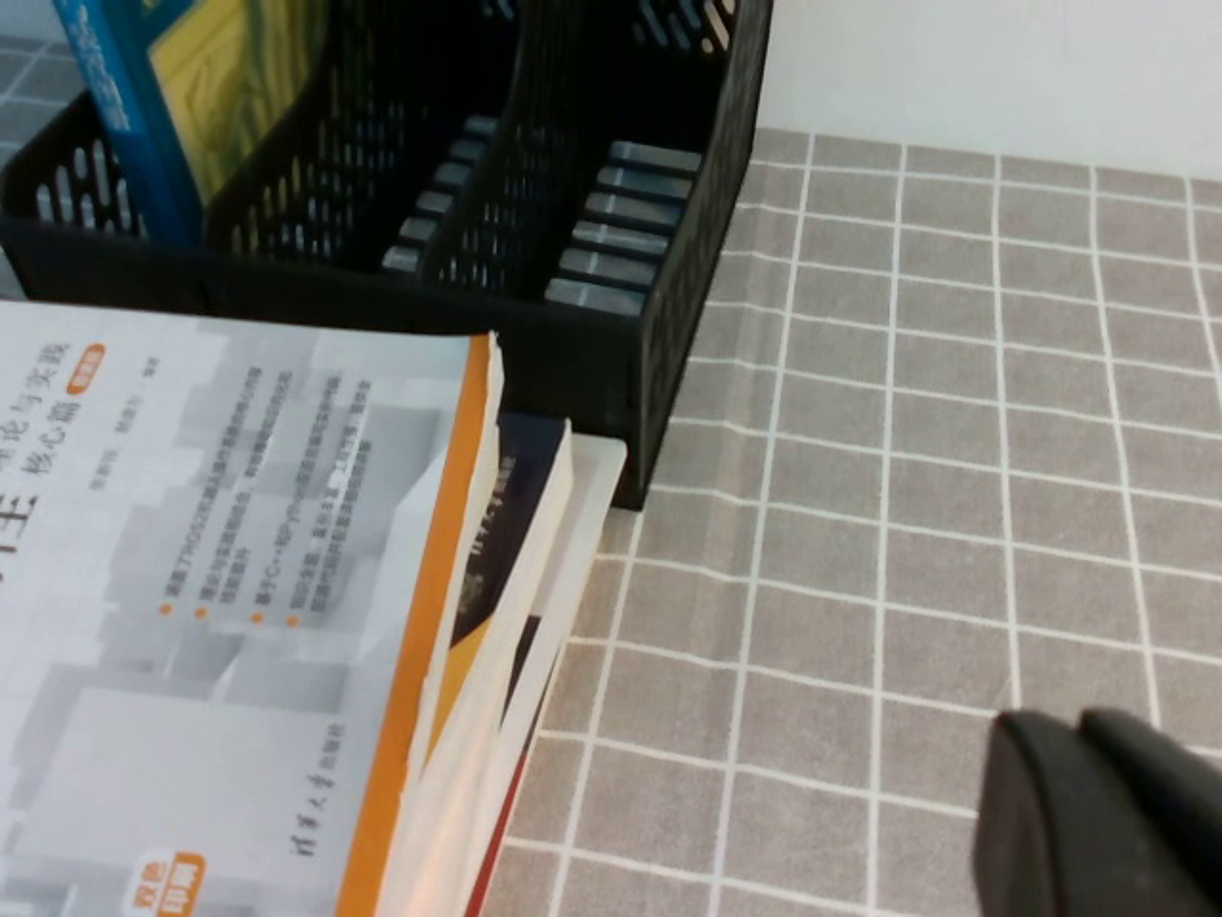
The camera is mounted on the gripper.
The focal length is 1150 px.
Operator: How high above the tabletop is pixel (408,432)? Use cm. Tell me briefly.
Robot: Its height is 12.5 cm.
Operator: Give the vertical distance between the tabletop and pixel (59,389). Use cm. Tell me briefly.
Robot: It's 12.3 cm up.
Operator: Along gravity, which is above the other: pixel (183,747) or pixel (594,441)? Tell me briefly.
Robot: It's pixel (183,747).
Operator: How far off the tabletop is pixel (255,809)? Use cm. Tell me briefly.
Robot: Its height is 12.0 cm.
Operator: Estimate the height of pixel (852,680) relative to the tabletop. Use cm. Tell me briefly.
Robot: Its height is 0.0 cm.
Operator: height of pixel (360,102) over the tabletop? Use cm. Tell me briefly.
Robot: Its height is 6.2 cm.
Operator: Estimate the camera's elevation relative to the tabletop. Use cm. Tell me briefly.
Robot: It's 36.0 cm up.
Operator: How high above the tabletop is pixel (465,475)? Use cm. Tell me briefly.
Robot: It's 12.4 cm up.
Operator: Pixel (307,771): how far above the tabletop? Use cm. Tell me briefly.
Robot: Its height is 12.0 cm.
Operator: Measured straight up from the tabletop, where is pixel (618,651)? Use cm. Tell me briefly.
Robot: It's 0.0 cm up.
